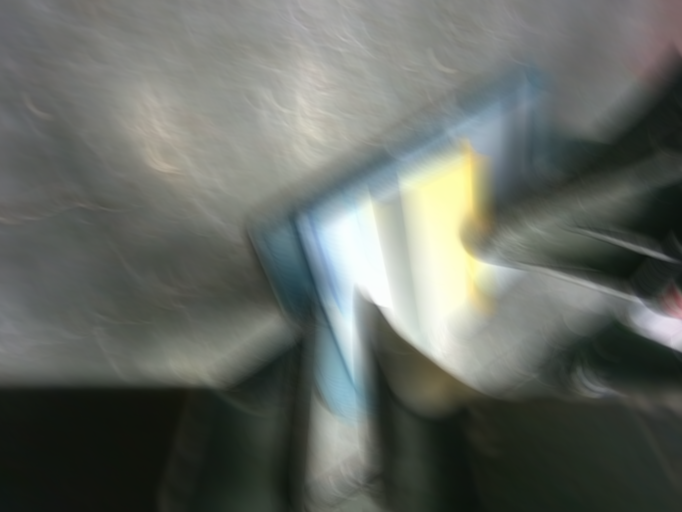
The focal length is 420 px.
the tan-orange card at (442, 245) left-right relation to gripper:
right
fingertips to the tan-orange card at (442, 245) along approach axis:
3.6 cm
